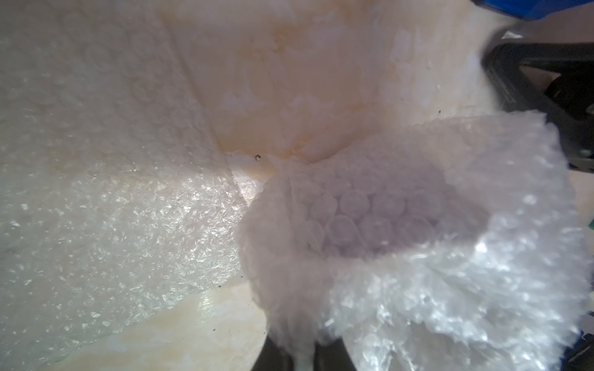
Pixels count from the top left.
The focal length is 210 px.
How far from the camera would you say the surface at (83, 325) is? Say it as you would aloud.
fourteen centimetres
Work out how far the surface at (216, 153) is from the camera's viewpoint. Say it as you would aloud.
twelve centimetres
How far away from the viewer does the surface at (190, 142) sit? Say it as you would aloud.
eleven centimetres
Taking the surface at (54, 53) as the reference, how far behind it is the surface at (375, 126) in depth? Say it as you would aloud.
six centimetres
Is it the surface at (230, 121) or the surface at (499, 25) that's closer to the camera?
the surface at (230, 121)
